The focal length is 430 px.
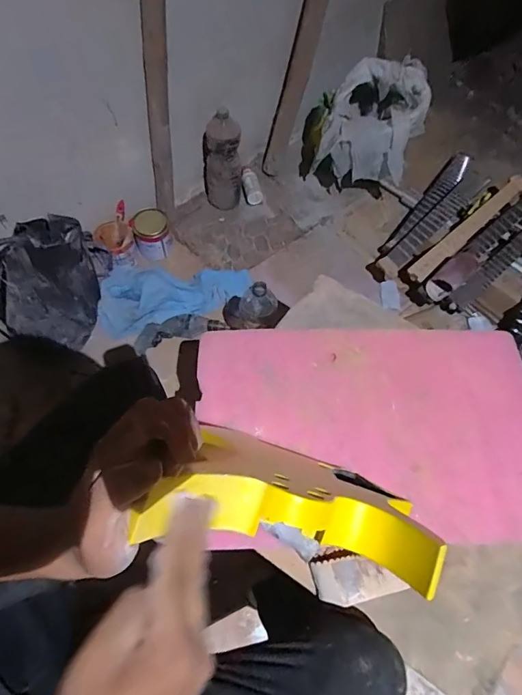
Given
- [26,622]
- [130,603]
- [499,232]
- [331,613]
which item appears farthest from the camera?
[499,232]

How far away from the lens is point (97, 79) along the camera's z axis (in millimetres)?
922

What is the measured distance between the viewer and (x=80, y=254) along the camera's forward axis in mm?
1028

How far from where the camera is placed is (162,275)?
1.140 meters

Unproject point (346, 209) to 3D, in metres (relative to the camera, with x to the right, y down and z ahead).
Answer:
(0.277, -0.451, 1.386)

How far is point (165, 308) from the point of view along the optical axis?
1146mm

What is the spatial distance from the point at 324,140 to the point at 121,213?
60.5 centimetres

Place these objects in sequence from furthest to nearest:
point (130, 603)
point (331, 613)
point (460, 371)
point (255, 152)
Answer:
point (255, 152) > point (460, 371) > point (331, 613) > point (130, 603)

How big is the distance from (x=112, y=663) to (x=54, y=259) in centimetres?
86.8

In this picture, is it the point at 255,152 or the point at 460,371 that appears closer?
the point at 460,371

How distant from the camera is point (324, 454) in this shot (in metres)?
0.646

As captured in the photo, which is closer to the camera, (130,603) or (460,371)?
(130,603)

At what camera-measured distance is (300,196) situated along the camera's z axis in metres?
1.379

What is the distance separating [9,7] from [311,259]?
2.914 ft

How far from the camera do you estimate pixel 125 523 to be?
25.3 centimetres

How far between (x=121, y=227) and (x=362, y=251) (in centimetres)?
71.8

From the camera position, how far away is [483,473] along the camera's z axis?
2.086 ft

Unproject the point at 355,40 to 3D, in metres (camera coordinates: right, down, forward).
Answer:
(0.306, -0.994, 1.377)

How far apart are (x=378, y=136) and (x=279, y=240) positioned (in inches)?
15.64

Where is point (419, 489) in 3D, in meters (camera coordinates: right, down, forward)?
(0.231, 0.208, 0.620)

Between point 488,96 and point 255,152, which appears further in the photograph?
point 488,96

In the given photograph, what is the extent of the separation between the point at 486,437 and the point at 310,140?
1112 mm

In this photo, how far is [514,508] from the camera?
0.611m
